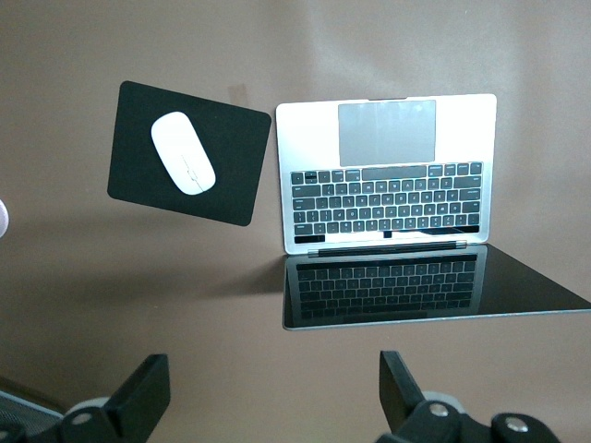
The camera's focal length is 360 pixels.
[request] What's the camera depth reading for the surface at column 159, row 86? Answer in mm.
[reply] 476 millimeters
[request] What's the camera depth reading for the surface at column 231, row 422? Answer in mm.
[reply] 585 millimeters
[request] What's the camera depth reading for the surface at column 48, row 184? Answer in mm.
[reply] 498 millimeters
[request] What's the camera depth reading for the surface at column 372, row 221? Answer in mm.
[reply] 518 millimeters
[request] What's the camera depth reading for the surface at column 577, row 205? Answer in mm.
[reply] 527 millimeters
